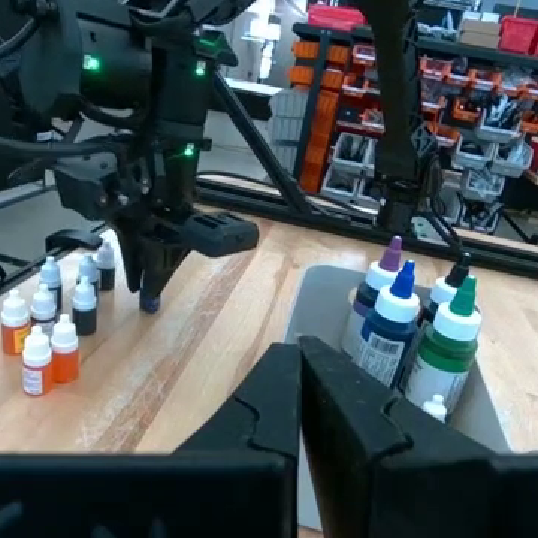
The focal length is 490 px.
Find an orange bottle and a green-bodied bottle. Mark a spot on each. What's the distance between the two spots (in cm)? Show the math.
Orange bottle: at (63, 331), depth ≈ 32.9 cm
Green-bodied bottle: at (449, 338), depth ≈ 30.9 cm
Gap in the image plane ≈ 25.5 cm
Depth gap = 32.9 - 30.9 = 2.0 cm
Distance = √(gap in the image plane² + depth gap²) = √(25.5² + 2.0²) = 25.6 cm
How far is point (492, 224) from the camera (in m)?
2.138
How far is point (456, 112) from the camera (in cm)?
206.4
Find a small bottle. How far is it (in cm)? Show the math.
Pixel: (17, 323)
Edge pixels: (16, 290), (16, 354)
Size in the image = 354 - 290 = 64 px
Real size ≈ 4.8 cm
Depth = focal length · real size / size in the image = 490 · 4.8 / 64 = 36.8 cm
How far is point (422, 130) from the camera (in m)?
0.631
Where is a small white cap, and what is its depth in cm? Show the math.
Pixel: (36, 351)
Edge pixels: (36, 326), (36, 366)
Size in the image = 366 - 326 = 40 px
Real size ≈ 2.7 cm
Depth = focal length · real size / size in the image = 490 · 2.7 / 40 = 33.1 cm
